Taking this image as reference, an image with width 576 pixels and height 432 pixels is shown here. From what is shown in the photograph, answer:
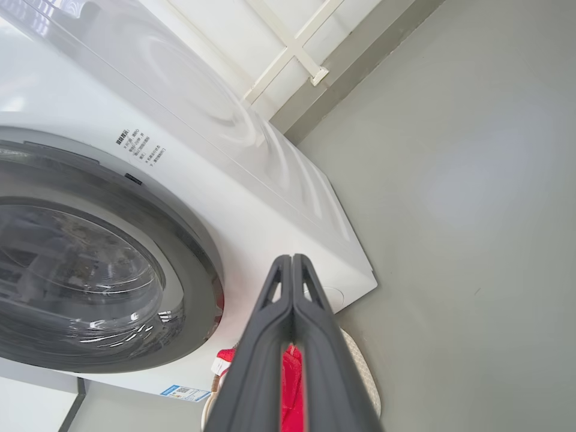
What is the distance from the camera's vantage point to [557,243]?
0.391m

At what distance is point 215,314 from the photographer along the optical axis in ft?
1.544

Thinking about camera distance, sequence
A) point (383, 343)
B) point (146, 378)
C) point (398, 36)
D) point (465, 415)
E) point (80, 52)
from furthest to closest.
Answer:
point (398, 36), point (146, 378), point (383, 343), point (465, 415), point (80, 52)

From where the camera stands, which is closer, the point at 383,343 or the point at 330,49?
the point at 383,343

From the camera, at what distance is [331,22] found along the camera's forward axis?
1168 millimetres

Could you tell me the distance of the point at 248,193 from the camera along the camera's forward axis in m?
0.390

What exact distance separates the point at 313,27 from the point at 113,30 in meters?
0.866

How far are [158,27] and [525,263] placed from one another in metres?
0.728

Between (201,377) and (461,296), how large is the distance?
1.851 feet

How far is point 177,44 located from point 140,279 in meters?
0.454

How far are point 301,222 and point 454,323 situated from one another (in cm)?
27.0

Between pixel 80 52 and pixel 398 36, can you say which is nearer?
pixel 80 52

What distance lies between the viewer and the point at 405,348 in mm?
471

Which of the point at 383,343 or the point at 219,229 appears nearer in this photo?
the point at 219,229

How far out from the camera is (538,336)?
1.168ft

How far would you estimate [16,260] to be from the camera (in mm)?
438

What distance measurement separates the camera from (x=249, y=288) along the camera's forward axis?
498 millimetres

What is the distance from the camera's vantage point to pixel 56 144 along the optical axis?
30.7cm

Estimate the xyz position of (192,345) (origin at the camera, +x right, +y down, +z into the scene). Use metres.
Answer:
(-0.171, 0.233, 0.522)

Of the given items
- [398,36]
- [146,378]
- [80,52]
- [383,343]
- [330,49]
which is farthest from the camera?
[330,49]

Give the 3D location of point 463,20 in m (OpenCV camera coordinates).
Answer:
(0.489, -0.545, 0.806)

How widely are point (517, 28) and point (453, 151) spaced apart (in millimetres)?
336

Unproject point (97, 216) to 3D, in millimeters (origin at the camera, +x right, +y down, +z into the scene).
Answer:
(-232, 1, 349)
